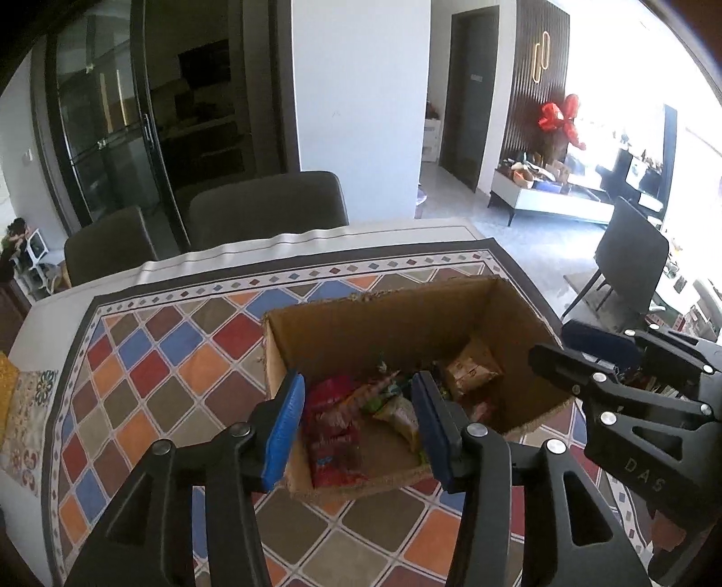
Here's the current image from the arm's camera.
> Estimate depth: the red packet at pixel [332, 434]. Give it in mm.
265 mm
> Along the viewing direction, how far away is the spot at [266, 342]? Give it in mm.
195 mm
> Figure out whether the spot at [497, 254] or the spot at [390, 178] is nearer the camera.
The spot at [497, 254]
